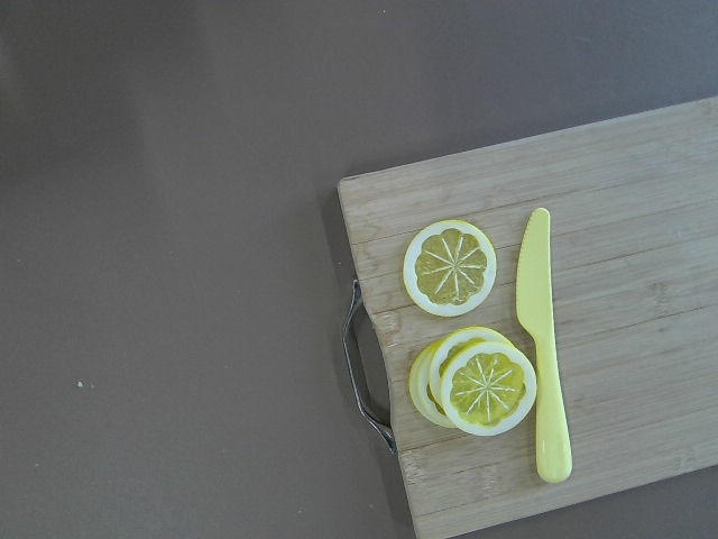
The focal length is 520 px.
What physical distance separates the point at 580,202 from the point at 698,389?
148 millimetres

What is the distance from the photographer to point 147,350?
32.8 cm

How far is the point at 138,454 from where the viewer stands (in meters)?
0.331

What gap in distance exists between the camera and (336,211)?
0.333 m

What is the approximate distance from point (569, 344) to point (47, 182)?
1.121 feet

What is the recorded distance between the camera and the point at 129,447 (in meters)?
0.330

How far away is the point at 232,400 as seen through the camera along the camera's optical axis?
0.334 meters

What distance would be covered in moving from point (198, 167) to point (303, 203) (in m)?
0.069

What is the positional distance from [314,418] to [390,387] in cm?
5.4

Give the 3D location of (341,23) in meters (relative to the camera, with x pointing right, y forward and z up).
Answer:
(-0.011, 0.327, 0.156)

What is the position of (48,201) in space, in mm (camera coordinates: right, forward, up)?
(-191, 320, 44)

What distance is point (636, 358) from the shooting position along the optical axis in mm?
339

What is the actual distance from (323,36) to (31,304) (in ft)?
0.807

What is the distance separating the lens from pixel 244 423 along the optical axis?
0.335 meters

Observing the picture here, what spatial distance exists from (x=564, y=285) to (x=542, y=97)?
0.404 ft

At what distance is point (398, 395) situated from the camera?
330 millimetres

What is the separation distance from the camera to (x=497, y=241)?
328 mm

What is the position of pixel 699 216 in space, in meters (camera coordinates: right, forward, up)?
(0.220, 0.337, 0.037)
